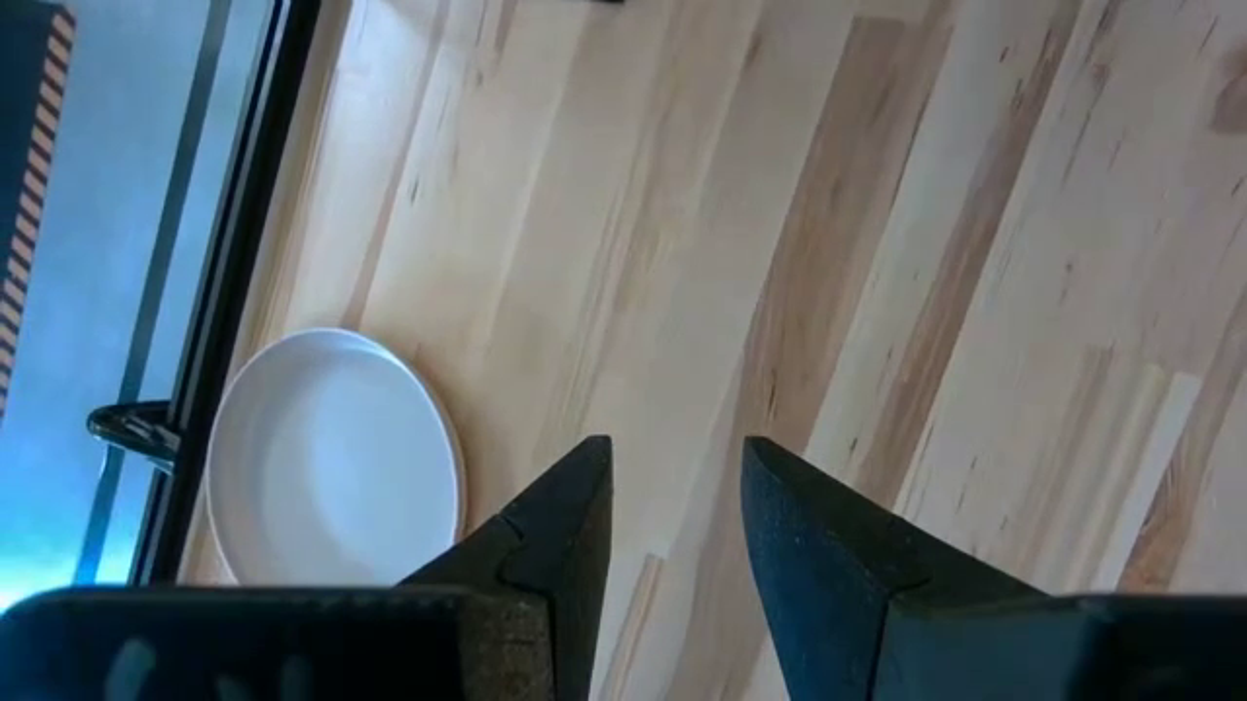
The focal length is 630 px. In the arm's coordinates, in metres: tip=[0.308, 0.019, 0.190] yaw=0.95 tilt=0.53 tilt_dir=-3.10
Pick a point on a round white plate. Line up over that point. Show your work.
Round white plate: pixel (336, 470)
Where the gripper would land: (796, 419)
Offset right in the image ~ -0.273 m
Offset up in the image ~ -0.032 m
Image right, in the arm's axes = (cos(yaw), sin(yaw)) = (cos(0.95), sin(0.95)) = (0.582, 0.813)
Image up, in the arm's axes = (-sin(yaw), cos(yaw)) = (-0.813, 0.582)
Move = offset right * image right + offset up * image up = -0.273 * (0.582, 0.813) + (-0.032) * (-0.813, 0.582) = (-0.133, -0.241) m
Target = tip + move = (0.308, 0.019) + (-0.133, -0.241) = (0.175, -0.222) m
Length of the move = sqrt((-0.133)**2 + (-0.241)**2) = 0.275 m
Lined up already (within 0.02 m)? 0.275 >= 0.02, so no
